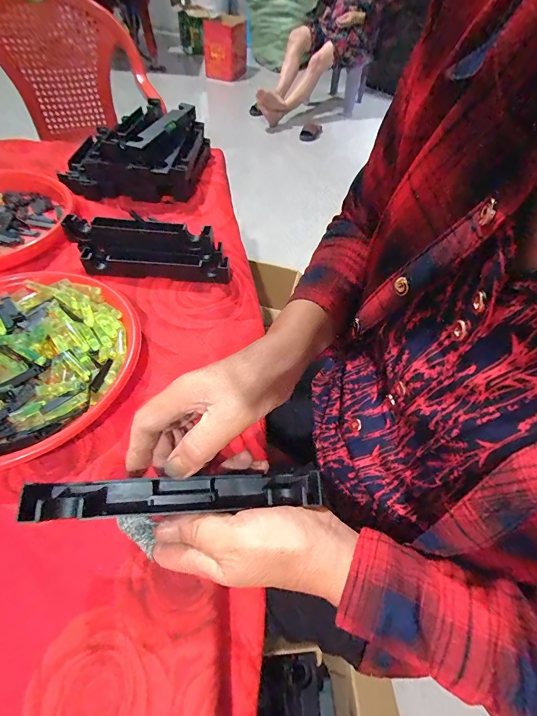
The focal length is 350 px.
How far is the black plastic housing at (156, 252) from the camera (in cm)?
47.3
